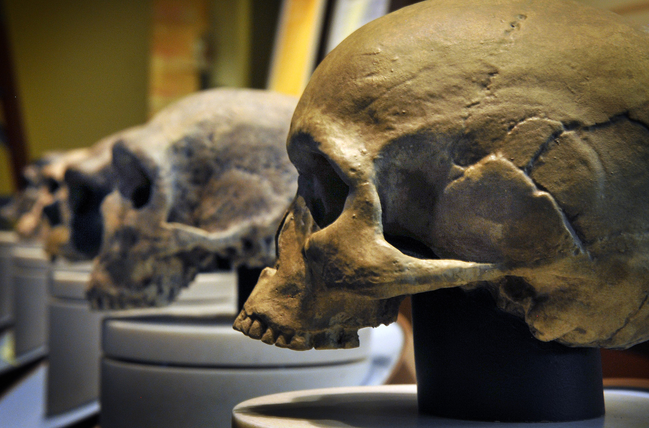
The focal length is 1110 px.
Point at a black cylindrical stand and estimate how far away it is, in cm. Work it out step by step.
Location: (496, 363)
Edges: (414, 332), (603, 405)
Apparent size = √((603 - 414)² + (405 - 332)²) = 203 px
True size ≈ 9.9 cm
Depth = focal length · true size / apparent size = 1110 · 9.9 / 203 = 54.1 cm
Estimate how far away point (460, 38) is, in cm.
51.9
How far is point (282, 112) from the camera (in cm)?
76.4
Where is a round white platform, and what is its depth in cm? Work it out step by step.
Location: (88, 329)
Edges: (48, 358), (234, 272)
Apparent size = √((234 - 48)² + (358 - 272)²) = 205 px
True size ≈ 19.5 cm
Depth = focal length · true size / apparent size = 1110 · 19.5 / 205 = 105.6 cm
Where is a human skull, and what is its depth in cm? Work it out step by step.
Location: (195, 196)
Edges: (96, 306), (281, 95)
Apparent size = √((281 - 96)² + (306 - 95)²) = 281 px
True size ≈ 19.3 cm
Depth = focal length · true size / apparent size = 1110 · 19.3 / 281 = 76.2 cm
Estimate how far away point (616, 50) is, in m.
0.51
